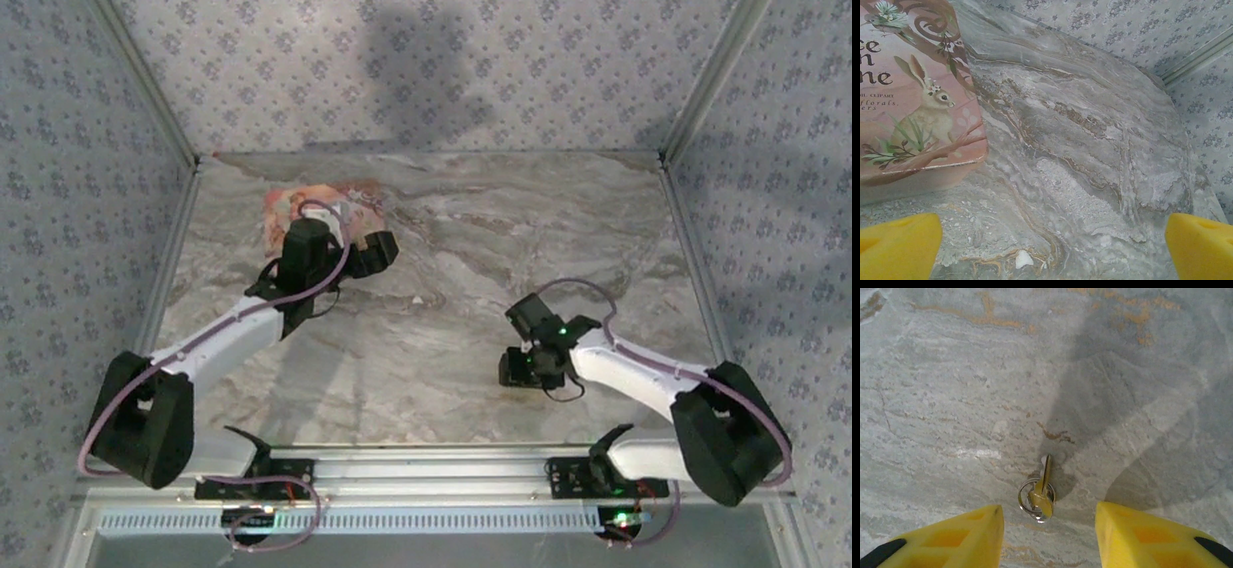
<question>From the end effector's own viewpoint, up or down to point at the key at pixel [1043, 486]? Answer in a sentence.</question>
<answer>To aim directly at the key at pixel [1043, 486], the end effector must shift, in its own camera frame, up.</answer>
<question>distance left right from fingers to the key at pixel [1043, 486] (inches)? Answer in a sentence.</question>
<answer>The lateral shift required before the jaws line up with the key at pixel [1043, 486] is 0.1 inches left.</answer>
